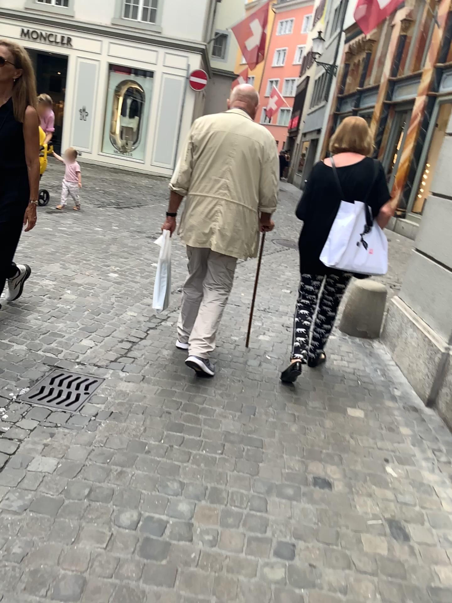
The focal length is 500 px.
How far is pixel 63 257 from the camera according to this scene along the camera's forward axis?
15.5 ft

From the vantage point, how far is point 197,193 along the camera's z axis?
2.80m

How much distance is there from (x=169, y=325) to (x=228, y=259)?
913mm

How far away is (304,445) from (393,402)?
84 cm

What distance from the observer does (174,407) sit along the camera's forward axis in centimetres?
260

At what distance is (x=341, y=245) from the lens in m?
2.73

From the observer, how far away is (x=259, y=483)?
6.89 ft

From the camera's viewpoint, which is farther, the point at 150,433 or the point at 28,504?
the point at 150,433

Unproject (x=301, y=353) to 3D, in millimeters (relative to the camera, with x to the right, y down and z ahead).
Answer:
(450, 345, 2959)

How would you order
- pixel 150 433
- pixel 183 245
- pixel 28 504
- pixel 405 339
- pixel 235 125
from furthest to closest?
pixel 405 339
pixel 183 245
pixel 235 125
pixel 150 433
pixel 28 504

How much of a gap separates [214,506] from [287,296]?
3.12 metres

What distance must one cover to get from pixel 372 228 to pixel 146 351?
5.18ft

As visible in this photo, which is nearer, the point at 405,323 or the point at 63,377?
the point at 63,377

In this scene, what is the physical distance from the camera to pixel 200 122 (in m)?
2.80

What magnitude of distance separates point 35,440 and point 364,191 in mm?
2103

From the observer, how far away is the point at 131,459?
2.14 m

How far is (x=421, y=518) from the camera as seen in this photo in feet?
6.66

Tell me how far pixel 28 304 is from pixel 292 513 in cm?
241

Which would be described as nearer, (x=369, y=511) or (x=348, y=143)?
(x=369, y=511)

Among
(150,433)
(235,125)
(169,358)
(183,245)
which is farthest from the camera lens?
(169,358)

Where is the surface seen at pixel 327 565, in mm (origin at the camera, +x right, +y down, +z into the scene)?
(351, 931, 1724)

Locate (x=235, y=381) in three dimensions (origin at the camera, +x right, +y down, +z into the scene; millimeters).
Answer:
(61, 516, 2979)

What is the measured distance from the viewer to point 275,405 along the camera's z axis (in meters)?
2.76
